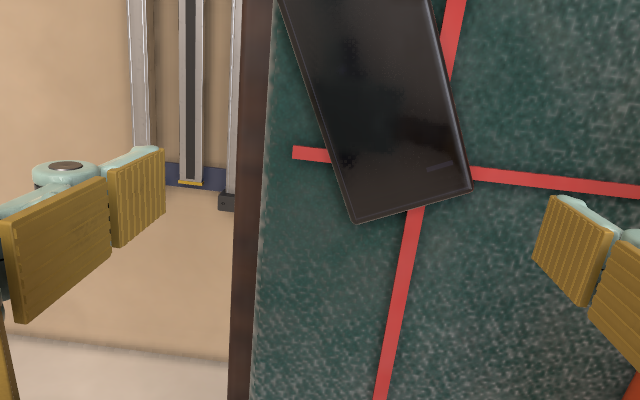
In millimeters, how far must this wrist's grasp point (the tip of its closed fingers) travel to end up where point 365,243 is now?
85

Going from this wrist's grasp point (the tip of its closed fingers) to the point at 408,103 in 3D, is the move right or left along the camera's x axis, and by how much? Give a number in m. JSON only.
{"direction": "right", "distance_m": 0.036}

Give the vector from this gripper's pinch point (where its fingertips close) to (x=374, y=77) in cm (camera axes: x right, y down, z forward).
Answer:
(1.6, -7.0, 3.6)

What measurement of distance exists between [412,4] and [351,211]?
0.121m

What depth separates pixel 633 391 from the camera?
293mm

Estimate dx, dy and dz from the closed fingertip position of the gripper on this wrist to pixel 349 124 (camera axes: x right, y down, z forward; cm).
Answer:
(0.3, -4.5, 4.6)

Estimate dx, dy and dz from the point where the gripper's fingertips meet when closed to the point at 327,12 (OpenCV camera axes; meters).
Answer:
(-0.010, -0.102, 0.027)

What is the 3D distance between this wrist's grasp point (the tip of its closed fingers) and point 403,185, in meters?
0.067

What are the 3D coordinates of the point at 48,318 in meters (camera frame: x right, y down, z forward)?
(-0.790, 0.345, 1.231)

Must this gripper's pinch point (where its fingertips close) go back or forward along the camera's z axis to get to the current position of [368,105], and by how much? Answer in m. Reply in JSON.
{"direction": "forward", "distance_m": 0.041}

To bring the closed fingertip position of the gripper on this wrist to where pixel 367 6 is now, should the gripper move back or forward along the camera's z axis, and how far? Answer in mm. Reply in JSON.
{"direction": "forward", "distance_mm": 25}

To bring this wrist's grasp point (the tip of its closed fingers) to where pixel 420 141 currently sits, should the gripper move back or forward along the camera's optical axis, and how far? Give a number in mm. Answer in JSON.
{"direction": "forward", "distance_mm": 46}

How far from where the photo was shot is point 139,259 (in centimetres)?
114.6

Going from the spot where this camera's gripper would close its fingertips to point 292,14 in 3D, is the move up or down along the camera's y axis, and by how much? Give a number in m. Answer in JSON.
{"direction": "up", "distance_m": 0.101}

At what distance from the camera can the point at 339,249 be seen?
0.281m

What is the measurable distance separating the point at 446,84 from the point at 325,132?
73 millimetres

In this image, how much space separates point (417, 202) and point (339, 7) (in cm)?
12.0

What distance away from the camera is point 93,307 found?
1.208 meters

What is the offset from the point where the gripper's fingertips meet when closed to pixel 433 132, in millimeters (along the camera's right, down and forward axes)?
(51, -40, 44)

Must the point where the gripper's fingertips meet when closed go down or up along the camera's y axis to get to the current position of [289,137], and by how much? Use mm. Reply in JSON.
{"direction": "up", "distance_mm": 40}
